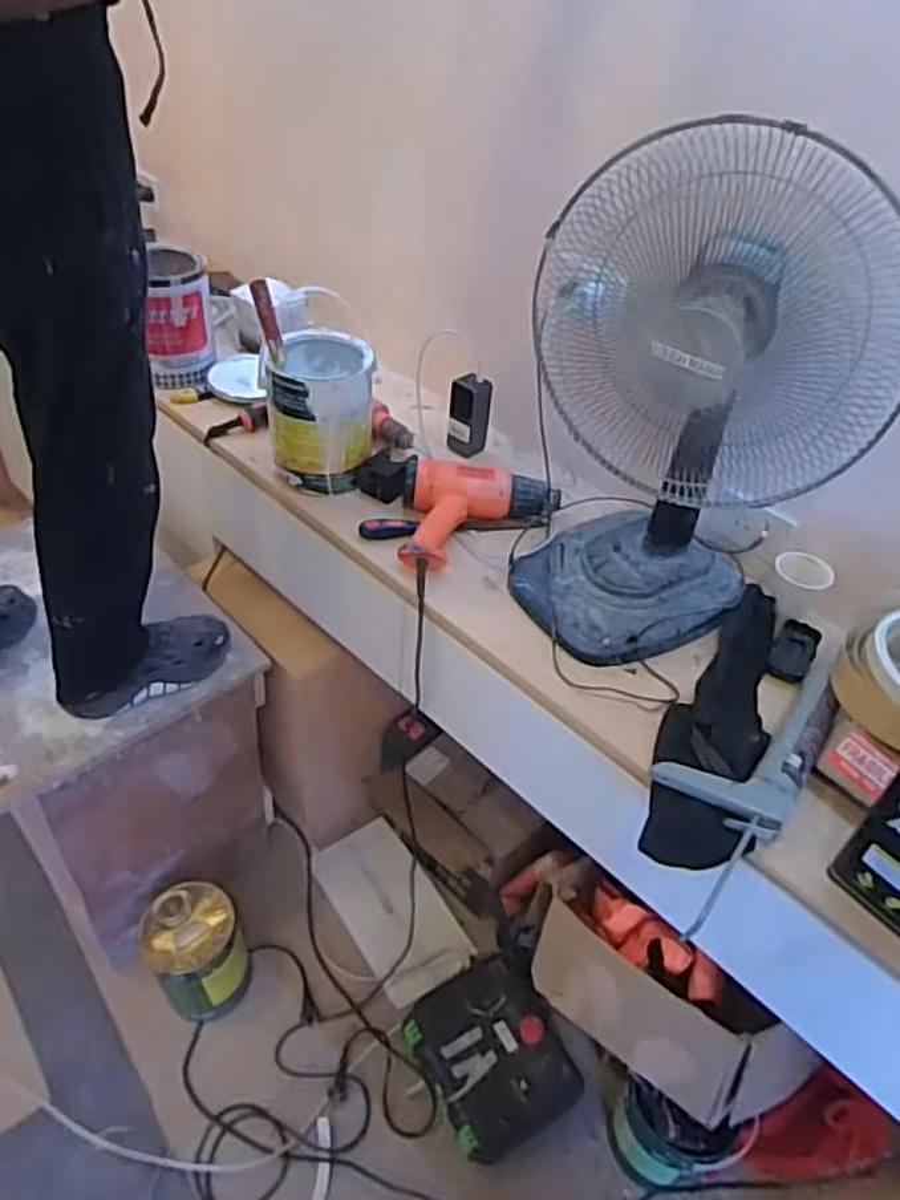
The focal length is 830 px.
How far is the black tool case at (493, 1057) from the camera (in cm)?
142.1
